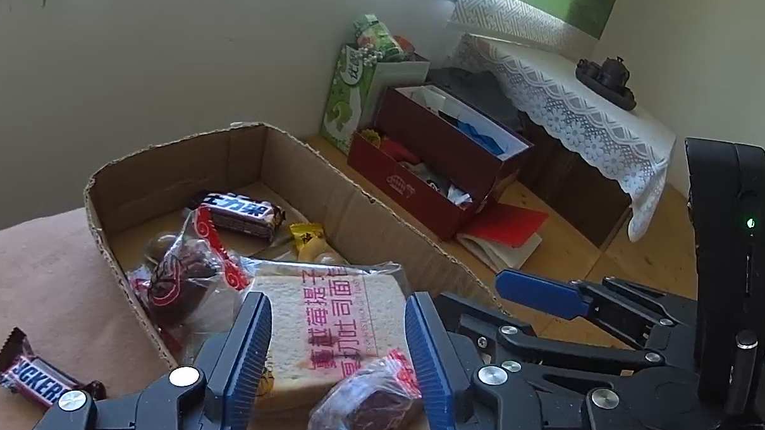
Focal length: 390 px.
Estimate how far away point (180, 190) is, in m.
0.30
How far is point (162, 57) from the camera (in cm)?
60.0
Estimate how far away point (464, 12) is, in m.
0.95
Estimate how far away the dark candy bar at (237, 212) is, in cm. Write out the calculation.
Real size ~ 6.3 cm
Edge pixels: (201, 202), (279, 225)
Size in pixels = sqrt((279 - 201)**2 + (225 - 202)**2) = 81 px
Depth = focal length * real size / size in pixels = 390 * 6.3 / 81 = 30.3 cm
